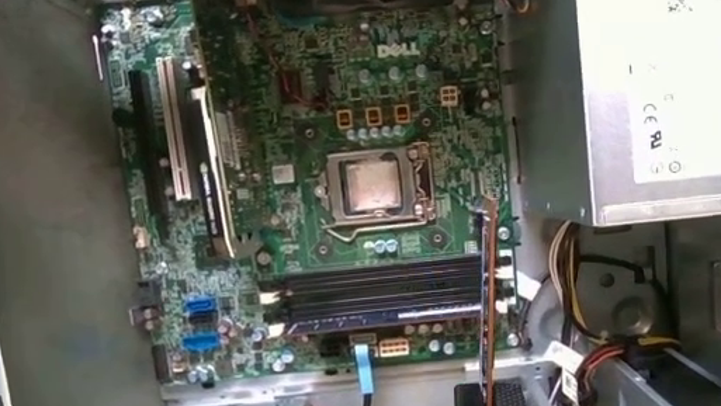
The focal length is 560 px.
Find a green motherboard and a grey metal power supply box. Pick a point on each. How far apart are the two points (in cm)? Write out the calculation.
Green motherboard: pixel (360, 152), depth ≈ 35.3 cm
Grey metal power supply box: pixel (647, 47), depth ≈ 21.8 cm
Difference in the image plane ≈ 13.4 cm
Depth difference = 35.3 − 21.8 = 13.5 cm
Straight-line distance = √(difference in the image plane² + depth difference²) = √(13.4² + 13.5²) = 19.0 cm
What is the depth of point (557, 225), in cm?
37.8
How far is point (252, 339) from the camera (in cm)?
36.9
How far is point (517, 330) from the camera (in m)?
0.374
